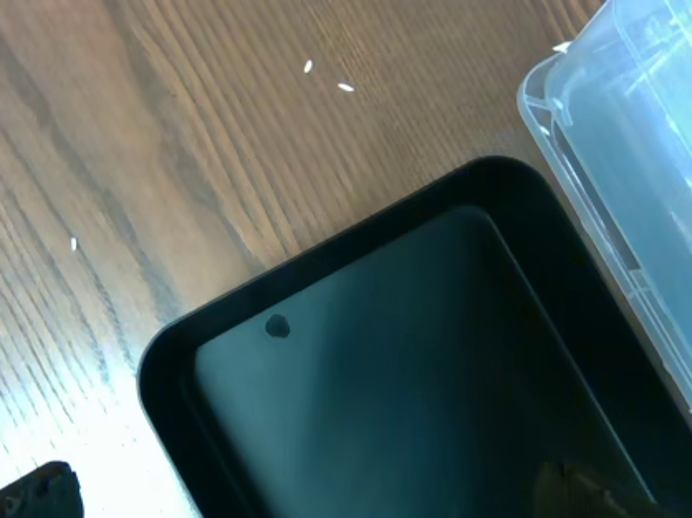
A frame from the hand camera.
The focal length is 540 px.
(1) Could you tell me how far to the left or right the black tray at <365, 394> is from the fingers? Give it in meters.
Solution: right by 0.028 meters
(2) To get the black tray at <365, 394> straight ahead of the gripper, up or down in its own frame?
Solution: down
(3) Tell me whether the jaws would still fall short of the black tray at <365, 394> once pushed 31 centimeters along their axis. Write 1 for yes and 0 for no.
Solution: 0
